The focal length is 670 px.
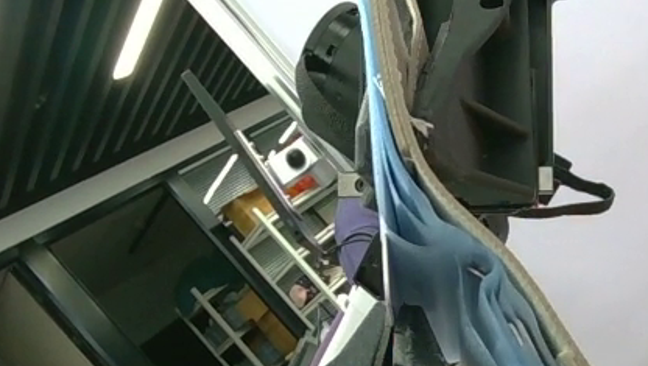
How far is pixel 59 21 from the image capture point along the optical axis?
3235 mm

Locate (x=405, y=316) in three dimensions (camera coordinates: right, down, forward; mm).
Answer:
(16, 26, 128)

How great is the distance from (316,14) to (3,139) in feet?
10.738

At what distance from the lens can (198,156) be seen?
500.4 centimetres

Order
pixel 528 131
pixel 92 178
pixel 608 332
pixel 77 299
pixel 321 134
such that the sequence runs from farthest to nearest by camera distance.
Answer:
pixel 92 178 > pixel 77 299 > pixel 608 332 > pixel 321 134 > pixel 528 131

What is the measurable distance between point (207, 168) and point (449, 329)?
4.944 metres

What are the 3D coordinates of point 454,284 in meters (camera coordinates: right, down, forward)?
(0.025, 0.019, 0.125)

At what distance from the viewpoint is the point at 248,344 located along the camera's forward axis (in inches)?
190.33

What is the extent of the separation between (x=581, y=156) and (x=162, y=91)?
3.984 m

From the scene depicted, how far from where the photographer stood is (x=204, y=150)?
5.047 meters

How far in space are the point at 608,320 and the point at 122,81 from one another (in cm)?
364.3

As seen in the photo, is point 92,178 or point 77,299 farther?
point 92,178

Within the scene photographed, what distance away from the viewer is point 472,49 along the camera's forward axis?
19.6 cm

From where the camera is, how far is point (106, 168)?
15.263ft

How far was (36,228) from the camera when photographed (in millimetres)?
4232

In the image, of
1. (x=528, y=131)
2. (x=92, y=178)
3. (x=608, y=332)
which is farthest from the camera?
(x=92, y=178)

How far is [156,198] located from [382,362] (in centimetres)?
509.0

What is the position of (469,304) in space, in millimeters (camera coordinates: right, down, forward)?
(28, 23, 123)

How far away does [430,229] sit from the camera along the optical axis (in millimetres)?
128

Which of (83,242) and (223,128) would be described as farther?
(83,242)

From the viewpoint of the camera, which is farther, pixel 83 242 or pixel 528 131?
pixel 83 242

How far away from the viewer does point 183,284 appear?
4.885 m

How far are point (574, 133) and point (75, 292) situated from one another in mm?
4070
